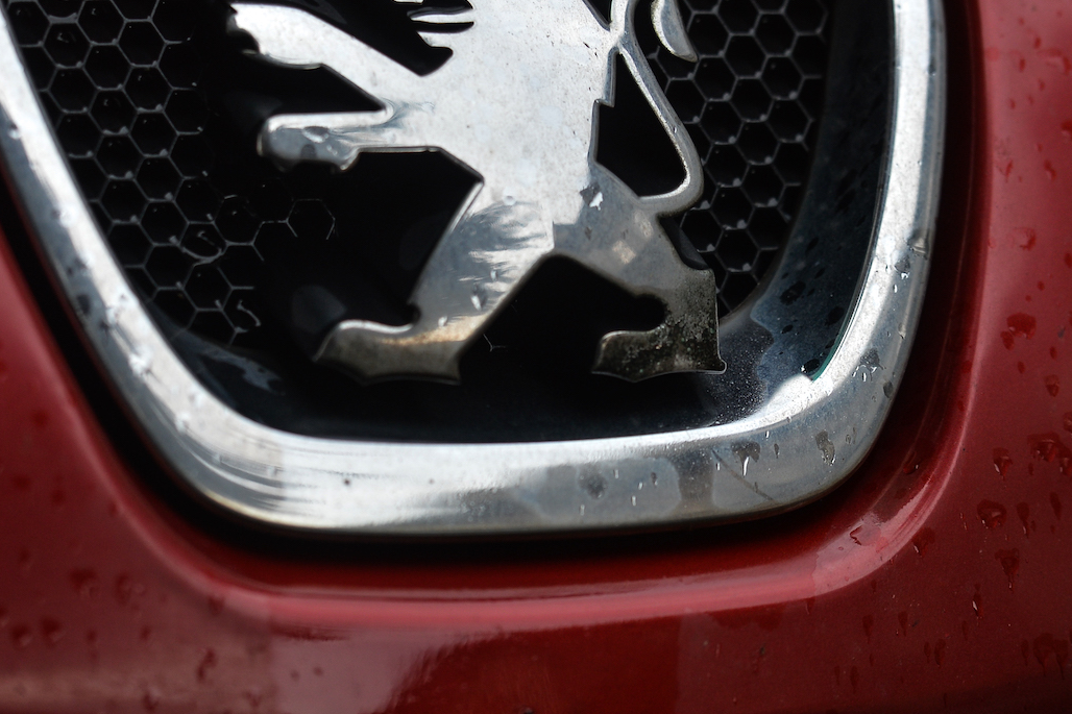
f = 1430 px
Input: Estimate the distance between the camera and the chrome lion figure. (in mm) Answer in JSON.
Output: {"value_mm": 199}
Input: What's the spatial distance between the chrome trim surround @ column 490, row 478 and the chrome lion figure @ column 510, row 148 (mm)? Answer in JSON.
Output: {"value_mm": 45}
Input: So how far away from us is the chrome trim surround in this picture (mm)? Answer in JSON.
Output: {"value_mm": 194}
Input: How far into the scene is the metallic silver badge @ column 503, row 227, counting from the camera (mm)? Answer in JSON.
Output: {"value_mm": 197}
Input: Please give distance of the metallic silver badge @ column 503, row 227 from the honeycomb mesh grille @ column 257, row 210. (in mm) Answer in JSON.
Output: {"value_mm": 37}
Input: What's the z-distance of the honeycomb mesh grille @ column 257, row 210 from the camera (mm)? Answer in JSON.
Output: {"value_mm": 208}
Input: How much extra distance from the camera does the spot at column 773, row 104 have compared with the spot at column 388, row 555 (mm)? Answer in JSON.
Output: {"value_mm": 39}
